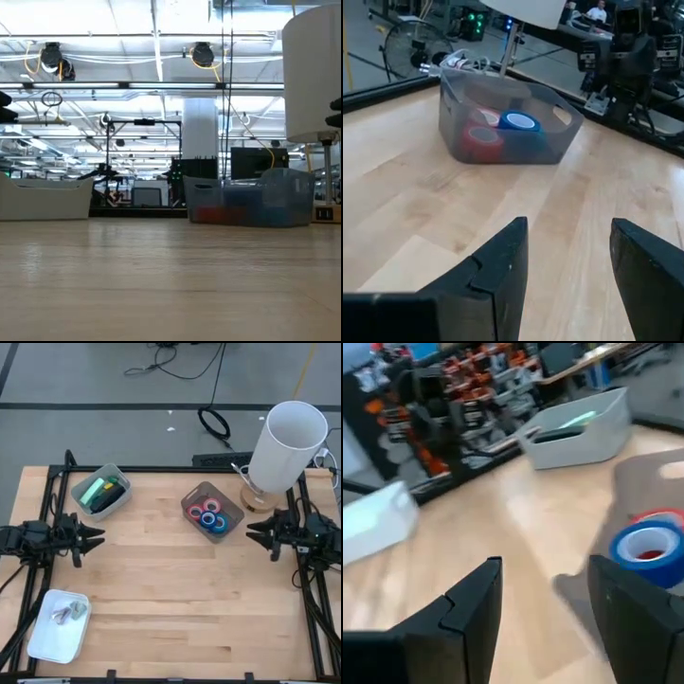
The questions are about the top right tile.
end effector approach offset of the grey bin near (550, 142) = 0.348 metres
